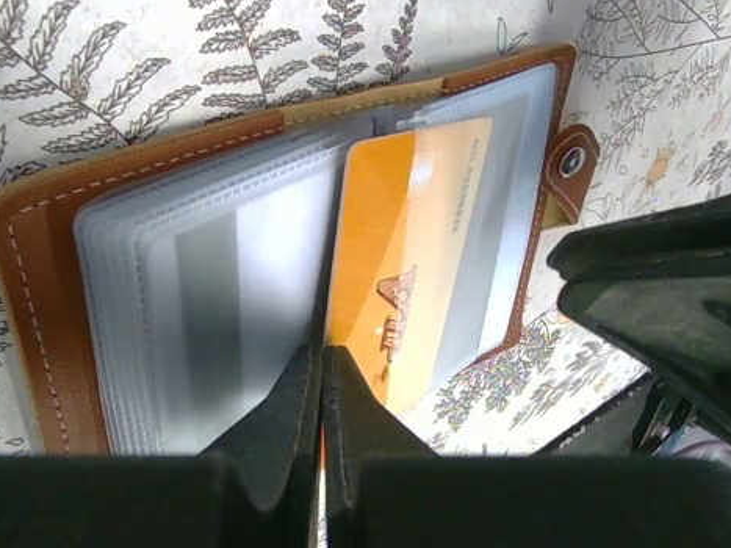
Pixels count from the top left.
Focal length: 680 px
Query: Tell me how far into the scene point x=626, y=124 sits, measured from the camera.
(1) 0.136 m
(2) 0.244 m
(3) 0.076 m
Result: 2
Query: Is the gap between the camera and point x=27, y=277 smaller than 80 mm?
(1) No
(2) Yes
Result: 1
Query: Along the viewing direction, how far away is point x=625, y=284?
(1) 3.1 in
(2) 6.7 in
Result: 2
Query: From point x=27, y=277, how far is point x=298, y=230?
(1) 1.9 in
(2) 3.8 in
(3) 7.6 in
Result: 1
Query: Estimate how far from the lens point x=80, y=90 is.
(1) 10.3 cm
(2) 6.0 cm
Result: 1
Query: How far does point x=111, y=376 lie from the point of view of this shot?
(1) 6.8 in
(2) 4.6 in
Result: 2
